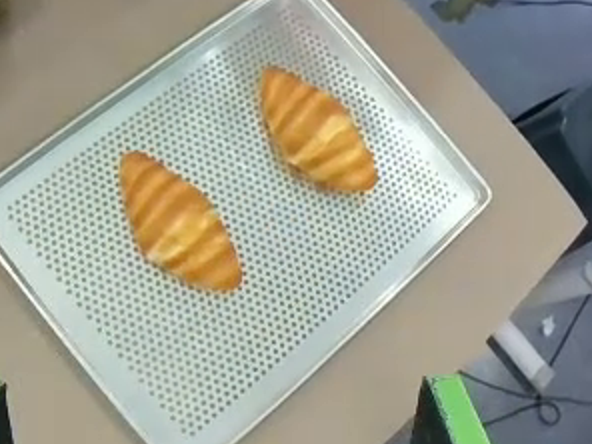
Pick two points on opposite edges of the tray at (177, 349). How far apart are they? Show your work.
Actual size ≈ 31.0 cm
Edges: (122, 89), (343, 344)
Apparent size = √((343 − 122)² + (344 − 89)²) = 337 px
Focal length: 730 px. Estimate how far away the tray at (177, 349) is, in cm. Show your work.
Depth = focal length × actual size ÷ apparent size = 730 × 31.0 ÷ 337 = 67.2 cm
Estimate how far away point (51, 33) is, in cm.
67.5
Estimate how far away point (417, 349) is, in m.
0.646
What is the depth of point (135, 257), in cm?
62.9
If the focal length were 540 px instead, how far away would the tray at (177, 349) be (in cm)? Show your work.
Depth = focal length × actual size ÷ apparent size = 540 × 31.0 ÷ 337 = 49.7 cm
